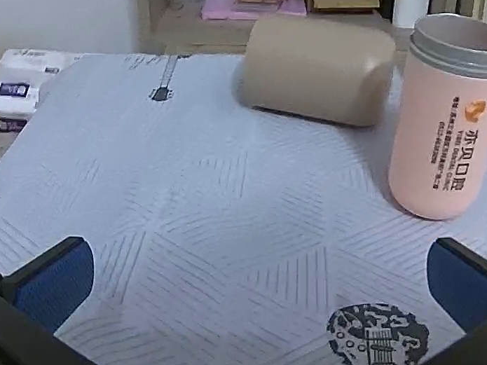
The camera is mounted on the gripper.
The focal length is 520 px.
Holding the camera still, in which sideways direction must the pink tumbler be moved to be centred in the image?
left
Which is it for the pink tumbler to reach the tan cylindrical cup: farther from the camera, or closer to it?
farther
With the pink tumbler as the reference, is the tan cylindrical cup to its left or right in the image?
left
